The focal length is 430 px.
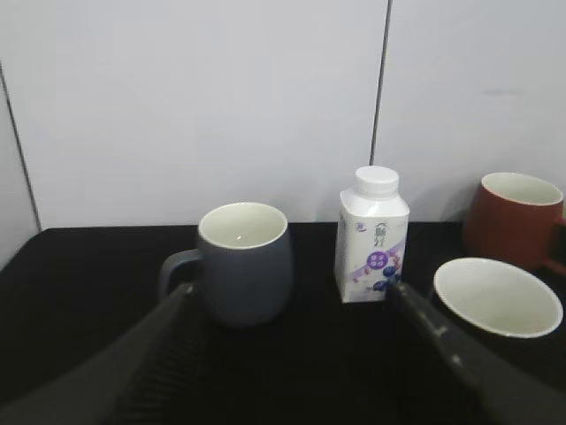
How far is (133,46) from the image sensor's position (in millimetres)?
462

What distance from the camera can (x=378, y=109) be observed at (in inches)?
19.88

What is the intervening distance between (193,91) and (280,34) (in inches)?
4.50

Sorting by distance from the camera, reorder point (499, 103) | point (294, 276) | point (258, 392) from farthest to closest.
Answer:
point (499, 103) > point (294, 276) > point (258, 392)

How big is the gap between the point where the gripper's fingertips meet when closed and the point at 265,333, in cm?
27.4

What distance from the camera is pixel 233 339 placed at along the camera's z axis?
37.3 centimetres

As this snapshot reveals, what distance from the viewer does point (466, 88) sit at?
1.628ft

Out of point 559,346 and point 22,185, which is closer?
point 559,346

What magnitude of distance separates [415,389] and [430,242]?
0.435 m

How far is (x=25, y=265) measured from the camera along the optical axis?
0.466m

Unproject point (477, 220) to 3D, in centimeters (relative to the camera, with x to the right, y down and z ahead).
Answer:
(21.1, 2.5, 47.5)

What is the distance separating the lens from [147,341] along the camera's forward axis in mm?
92

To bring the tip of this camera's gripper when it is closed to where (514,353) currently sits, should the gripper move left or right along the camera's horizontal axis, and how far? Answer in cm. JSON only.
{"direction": "right", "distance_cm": 15.5}

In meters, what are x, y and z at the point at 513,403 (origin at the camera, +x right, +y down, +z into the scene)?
(0.036, 0.032, 0.069)

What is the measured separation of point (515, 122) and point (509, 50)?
8.5cm

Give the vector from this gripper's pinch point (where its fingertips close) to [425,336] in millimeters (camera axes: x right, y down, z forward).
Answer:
(30, 0, -20)

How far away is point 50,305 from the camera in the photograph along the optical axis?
410 millimetres

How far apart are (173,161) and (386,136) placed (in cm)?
25.5

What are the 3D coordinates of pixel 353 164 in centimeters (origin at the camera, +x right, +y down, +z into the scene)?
(8.6, -4.1, 53.0)

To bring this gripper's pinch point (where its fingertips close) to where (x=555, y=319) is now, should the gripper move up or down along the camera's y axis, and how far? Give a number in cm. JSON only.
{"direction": "down", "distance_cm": 4.6}

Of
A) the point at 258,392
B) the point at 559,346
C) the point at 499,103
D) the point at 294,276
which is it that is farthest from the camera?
the point at 499,103

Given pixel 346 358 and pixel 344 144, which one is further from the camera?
pixel 344 144

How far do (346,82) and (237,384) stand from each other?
0.330m

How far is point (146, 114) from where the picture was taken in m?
0.494

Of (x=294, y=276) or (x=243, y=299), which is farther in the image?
(x=294, y=276)

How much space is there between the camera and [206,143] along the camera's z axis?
51.1 cm

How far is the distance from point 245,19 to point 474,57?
0.828ft
